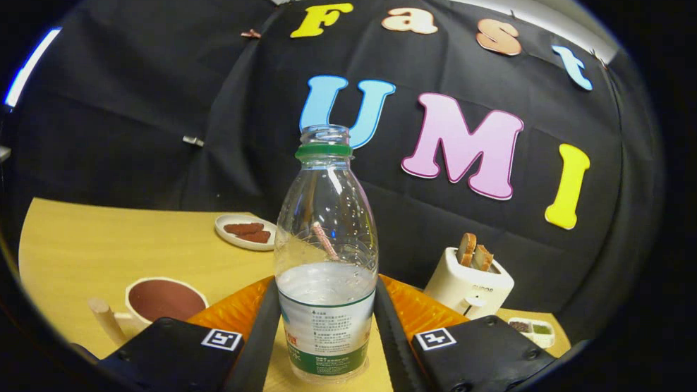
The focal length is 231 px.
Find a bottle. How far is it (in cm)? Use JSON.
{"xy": [327, 260], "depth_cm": 10.6}
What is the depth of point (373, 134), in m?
0.701
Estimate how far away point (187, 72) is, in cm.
85.5
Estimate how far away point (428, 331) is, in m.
0.068
